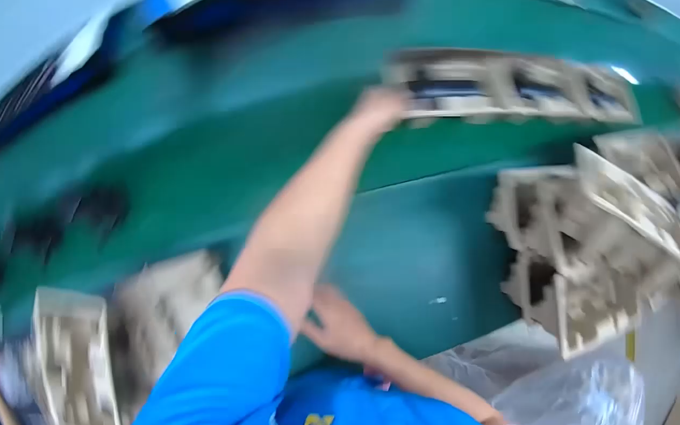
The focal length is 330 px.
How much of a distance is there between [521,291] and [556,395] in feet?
1.088

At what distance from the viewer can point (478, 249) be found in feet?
2.038

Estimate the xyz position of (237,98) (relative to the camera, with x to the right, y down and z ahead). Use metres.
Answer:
(-0.237, -0.265, 0.704)

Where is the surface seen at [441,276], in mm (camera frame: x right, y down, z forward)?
(197, 124, 617)

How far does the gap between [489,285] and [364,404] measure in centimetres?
46.2

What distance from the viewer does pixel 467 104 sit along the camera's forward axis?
0.554 metres

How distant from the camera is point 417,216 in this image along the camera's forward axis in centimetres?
64.6

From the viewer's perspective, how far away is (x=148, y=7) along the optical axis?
54.4 centimetres

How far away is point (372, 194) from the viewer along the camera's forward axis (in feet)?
2.187

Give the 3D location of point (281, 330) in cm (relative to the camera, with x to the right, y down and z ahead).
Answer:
(-4.5, 8.5, 22.9)

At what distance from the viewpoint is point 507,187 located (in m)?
0.531

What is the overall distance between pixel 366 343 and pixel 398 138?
17.79 inches

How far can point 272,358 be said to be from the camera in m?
0.210

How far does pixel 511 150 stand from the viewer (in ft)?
2.401

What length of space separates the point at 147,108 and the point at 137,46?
16.3cm

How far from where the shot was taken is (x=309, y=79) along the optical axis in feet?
2.561
